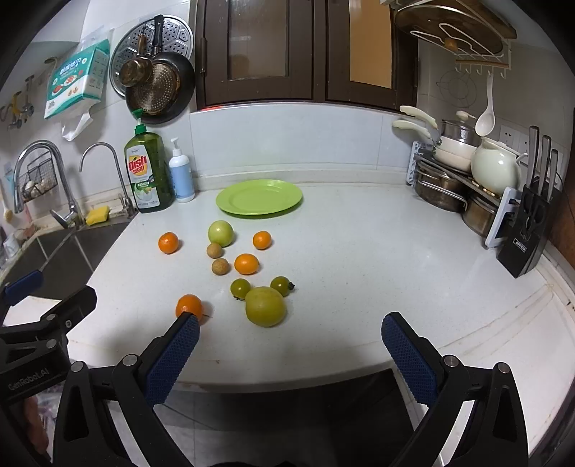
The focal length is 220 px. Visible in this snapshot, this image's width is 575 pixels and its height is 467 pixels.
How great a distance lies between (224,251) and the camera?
0.393 metres

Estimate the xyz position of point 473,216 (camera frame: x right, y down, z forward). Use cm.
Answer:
(50.9, -8.5, 45.7)

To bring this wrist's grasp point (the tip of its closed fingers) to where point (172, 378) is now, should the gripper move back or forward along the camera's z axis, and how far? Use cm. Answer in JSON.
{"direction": "back", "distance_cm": 5.8}

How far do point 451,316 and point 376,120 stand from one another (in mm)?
603

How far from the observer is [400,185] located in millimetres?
699

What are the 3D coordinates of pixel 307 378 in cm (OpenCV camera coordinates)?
(1.9, 14.5, 21.1)

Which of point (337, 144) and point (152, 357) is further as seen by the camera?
point (337, 144)

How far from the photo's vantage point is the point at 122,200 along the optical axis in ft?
1.637

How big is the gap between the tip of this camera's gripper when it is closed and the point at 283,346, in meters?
0.142

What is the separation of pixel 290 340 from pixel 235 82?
2.272ft

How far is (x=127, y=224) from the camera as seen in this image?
1.722 ft

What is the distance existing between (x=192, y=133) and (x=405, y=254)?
25.03 inches

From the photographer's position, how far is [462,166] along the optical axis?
464 mm

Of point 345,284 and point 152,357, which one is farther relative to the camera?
point 345,284

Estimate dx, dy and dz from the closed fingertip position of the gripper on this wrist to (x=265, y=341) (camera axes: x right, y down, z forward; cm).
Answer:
(-3.1, 7.9, 12.0)

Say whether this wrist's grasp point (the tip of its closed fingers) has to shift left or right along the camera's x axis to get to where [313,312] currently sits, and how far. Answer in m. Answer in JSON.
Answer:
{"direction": "right", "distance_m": 0.030}

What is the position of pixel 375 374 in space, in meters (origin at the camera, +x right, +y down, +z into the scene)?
(0.105, 0.158, 0.227)

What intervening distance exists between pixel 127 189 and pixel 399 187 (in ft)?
3.060

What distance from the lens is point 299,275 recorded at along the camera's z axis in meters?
0.345

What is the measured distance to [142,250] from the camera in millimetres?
395

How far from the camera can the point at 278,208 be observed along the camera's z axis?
1.669 feet

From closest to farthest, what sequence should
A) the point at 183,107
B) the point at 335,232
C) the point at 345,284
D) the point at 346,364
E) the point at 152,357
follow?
the point at 152,357 < the point at 346,364 < the point at 345,284 < the point at 335,232 < the point at 183,107

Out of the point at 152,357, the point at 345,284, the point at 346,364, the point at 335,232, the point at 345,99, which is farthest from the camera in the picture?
the point at 345,99

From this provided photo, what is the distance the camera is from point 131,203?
1.775 feet

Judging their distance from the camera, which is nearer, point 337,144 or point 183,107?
point 183,107

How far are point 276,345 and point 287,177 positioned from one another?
0.528 meters

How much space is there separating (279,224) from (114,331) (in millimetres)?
378
